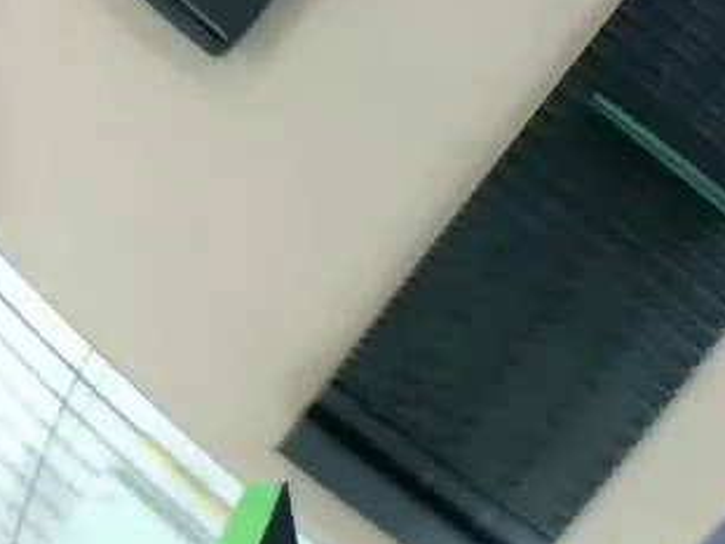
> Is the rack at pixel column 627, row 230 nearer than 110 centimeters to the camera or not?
Yep
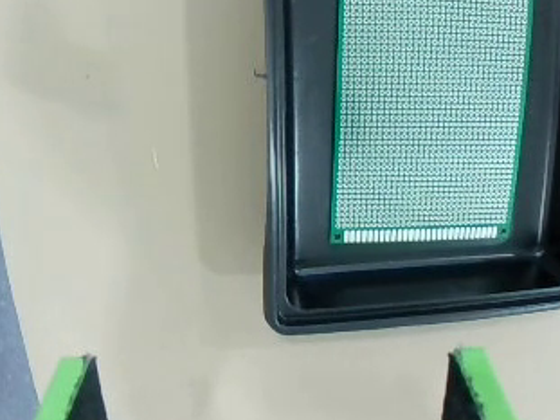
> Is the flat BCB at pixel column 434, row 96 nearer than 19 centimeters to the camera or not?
Nope
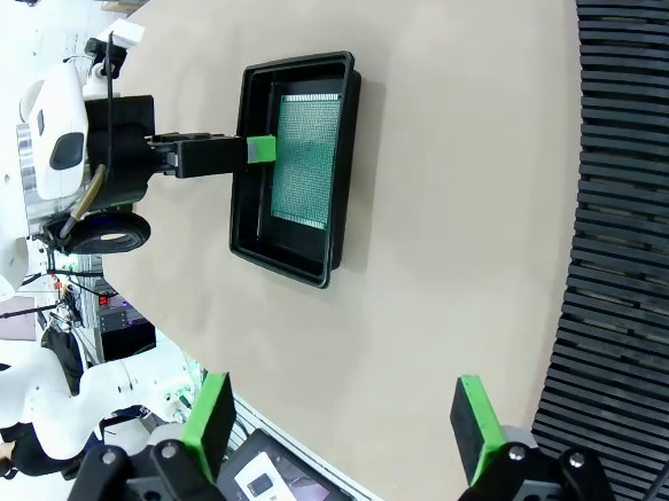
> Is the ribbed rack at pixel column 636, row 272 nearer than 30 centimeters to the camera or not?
Yep
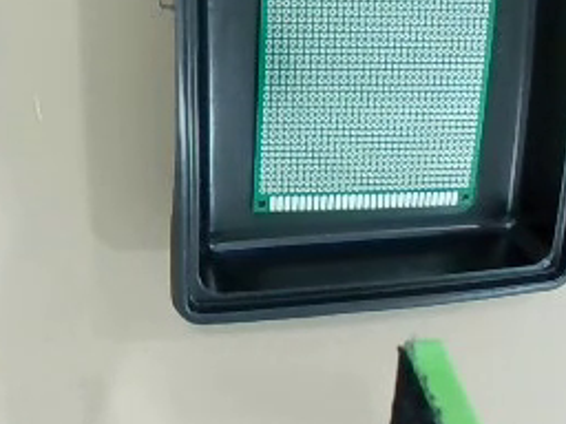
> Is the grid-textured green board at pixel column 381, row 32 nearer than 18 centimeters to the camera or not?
Nope
